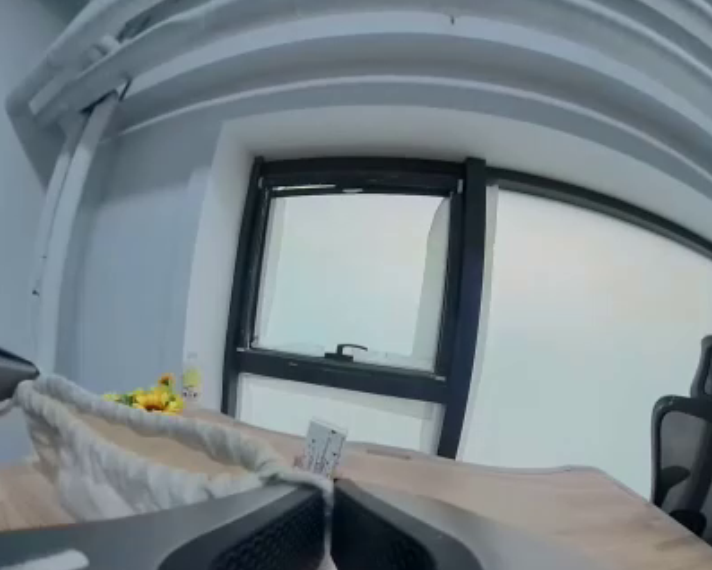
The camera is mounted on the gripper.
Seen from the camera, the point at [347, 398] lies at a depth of 99.6 centimetres.
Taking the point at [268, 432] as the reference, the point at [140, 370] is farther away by 12.4 centimetres.
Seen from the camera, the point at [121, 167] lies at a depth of 102.0 centimetres.
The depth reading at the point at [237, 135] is 101.1 centimetres.
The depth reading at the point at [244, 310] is 107.4 centimetres.
